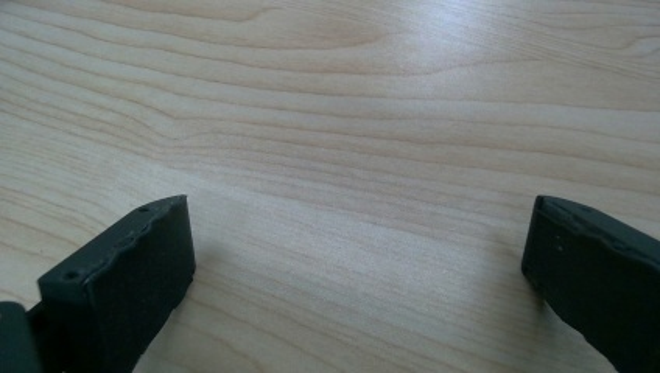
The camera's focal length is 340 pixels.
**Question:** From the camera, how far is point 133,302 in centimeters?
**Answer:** 6.2 cm

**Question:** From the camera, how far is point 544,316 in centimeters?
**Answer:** 9.0 cm

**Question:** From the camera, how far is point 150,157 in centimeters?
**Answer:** 11.2 cm

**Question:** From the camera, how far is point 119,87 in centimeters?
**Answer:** 12.5 cm

